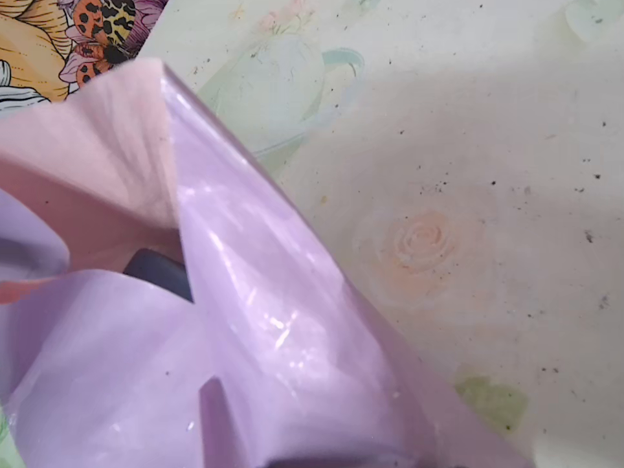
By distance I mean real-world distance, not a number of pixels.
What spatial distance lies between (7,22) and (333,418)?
27.60 inches

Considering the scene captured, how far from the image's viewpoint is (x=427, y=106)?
0.289 m

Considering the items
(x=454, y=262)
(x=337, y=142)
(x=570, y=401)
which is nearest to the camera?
(x=570, y=401)

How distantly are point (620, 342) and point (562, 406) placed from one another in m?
0.036

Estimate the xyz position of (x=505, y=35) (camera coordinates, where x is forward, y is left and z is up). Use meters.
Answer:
(0.273, -0.127, 0.121)

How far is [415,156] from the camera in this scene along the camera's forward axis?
0.912 ft

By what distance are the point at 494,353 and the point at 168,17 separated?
62.0cm

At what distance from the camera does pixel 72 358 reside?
0.146m

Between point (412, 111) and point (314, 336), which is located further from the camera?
point (412, 111)

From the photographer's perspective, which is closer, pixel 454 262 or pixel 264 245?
pixel 264 245

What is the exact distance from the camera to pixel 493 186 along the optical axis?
0.236m

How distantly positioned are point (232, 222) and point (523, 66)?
0.235m

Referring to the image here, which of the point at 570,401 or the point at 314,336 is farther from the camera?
the point at 570,401

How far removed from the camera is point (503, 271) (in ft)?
0.702

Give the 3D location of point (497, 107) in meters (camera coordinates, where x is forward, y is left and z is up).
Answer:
(0.255, -0.114, 0.071)

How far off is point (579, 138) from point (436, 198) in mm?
82

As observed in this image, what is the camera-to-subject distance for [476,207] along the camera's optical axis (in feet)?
0.779

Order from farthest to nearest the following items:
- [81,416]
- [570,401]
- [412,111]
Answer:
1. [412,111]
2. [570,401]
3. [81,416]

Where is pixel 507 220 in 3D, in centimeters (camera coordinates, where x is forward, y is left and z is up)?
(22.3, -10.6, 0.6)

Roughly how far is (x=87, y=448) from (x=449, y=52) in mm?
289

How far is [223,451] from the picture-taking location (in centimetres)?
11.2

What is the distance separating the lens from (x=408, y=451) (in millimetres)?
87

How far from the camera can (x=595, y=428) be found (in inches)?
6.51
